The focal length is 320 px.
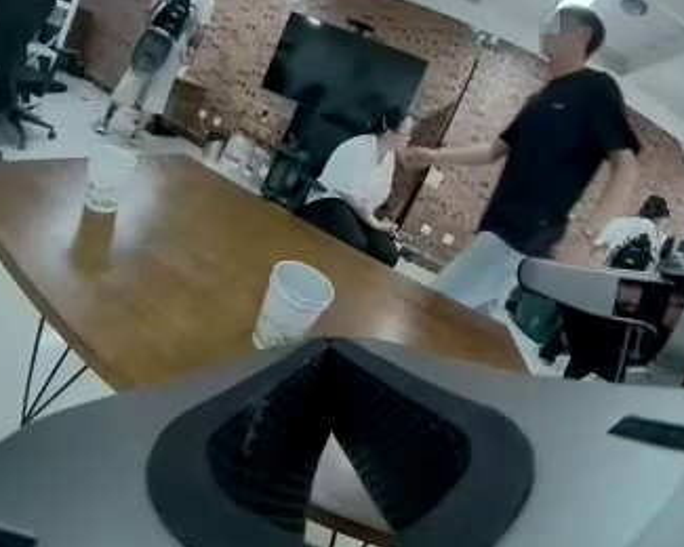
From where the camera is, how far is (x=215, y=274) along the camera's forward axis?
463mm

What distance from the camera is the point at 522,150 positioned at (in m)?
0.958

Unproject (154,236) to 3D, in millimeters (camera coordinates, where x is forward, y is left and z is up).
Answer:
(453, 290, 44)

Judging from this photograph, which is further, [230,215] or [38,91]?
[38,91]

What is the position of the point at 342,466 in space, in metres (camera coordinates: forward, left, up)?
(0.310, -0.001, -0.189)

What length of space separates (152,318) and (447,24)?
3.453m

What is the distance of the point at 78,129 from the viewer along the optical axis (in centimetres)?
204.6

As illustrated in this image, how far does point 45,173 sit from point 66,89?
2.194 meters

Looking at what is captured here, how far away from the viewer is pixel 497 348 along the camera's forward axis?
2.190 ft

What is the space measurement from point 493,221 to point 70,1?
3340 millimetres

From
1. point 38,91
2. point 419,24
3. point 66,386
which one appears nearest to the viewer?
point 66,386

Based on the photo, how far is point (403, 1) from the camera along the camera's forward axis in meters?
2.381

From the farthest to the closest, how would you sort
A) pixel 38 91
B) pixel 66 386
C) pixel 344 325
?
pixel 38 91 → pixel 66 386 → pixel 344 325

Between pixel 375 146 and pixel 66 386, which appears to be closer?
pixel 66 386

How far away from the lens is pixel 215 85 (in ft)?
9.894

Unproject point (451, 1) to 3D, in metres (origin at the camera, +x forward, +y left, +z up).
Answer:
(2.276, -1.157, 2.595)

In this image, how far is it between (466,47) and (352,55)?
53.21 inches

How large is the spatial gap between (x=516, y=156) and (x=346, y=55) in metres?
1.730

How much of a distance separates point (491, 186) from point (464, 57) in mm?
1317

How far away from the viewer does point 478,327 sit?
0.718m

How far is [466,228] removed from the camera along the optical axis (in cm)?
310.8

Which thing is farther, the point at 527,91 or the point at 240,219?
the point at 527,91

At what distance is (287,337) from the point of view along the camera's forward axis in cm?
36.5
